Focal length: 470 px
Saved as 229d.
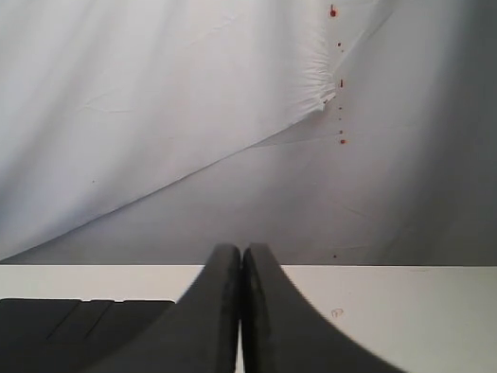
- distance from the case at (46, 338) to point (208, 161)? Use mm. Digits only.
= 536
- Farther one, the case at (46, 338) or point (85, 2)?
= point (85, 2)
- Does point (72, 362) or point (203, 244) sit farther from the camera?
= point (203, 244)
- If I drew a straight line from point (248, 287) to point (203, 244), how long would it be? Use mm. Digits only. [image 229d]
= 938
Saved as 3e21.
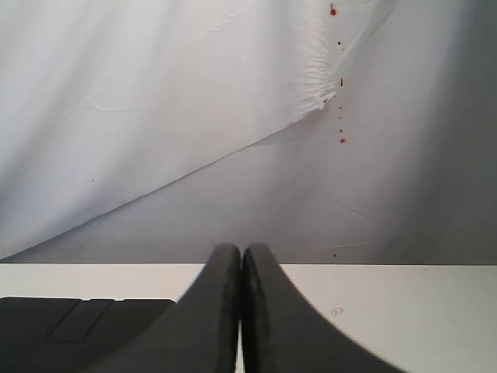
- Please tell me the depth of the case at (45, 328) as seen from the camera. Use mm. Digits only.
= 481
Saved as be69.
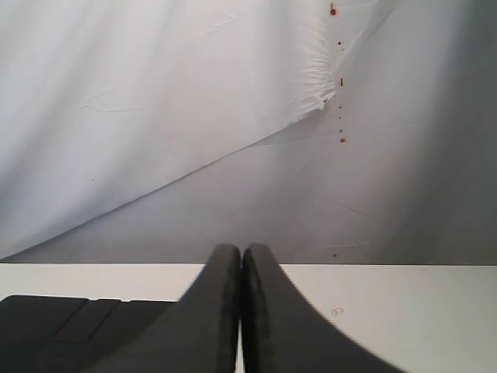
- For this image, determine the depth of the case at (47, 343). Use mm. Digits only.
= 443
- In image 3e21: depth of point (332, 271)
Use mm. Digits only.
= 703
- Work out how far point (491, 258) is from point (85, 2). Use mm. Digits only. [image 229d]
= 939
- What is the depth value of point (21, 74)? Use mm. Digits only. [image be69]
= 906
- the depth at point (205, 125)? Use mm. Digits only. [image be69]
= 921
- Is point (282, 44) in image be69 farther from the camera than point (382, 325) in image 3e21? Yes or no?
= Yes
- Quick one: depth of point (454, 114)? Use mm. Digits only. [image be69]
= 890
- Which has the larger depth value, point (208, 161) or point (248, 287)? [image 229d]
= point (208, 161)
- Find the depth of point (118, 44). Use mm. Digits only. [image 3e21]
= 876
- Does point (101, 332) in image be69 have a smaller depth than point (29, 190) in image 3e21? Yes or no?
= Yes
